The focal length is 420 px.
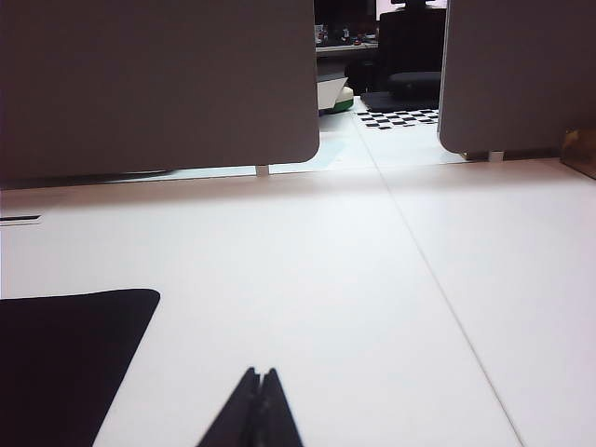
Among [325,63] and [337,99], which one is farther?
[325,63]

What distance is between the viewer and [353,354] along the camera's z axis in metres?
0.339

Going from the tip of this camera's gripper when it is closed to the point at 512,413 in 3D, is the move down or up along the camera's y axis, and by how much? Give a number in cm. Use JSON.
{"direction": "down", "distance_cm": 8.9}

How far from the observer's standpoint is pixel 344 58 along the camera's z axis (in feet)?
11.371

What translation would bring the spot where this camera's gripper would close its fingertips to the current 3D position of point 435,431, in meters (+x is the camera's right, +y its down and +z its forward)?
(0.094, 0.097, 0.177)

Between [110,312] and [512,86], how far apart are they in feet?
2.121

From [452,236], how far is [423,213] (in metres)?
0.067

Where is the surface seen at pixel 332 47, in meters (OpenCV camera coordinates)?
(0.237, -1.405, 3.409)

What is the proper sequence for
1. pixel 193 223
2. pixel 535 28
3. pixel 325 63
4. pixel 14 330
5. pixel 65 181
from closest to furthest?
1. pixel 14 330
2. pixel 193 223
3. pixel 535 28
4. pixel 65 181
5. pixel 325 63

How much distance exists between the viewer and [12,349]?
0.361 meters

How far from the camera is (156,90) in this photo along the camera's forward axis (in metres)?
0.661

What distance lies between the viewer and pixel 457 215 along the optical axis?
1.825ft

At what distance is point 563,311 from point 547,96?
43.7cm

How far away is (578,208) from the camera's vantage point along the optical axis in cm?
55.4

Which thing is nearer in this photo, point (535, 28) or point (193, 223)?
point (193, 223)

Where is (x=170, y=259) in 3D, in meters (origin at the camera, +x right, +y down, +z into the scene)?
(-0.154, 0.043, 0.493)

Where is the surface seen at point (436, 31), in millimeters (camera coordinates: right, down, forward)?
(779, -1119, 2495)

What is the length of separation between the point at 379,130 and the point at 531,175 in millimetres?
382

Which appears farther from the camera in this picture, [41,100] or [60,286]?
[41,100]

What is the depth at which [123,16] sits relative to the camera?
612 millimetres

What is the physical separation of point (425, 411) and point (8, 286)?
0.439 meters

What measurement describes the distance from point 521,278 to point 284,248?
25.2 centimetres

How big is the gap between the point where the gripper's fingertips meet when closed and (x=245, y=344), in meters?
0.272

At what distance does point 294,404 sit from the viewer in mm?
298

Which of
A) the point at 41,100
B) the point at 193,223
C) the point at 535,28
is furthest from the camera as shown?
the point at 41,100

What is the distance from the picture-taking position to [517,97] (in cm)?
67.4

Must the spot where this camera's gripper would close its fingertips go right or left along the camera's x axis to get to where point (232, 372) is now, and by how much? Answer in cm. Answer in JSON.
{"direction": "left", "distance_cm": 4.6}
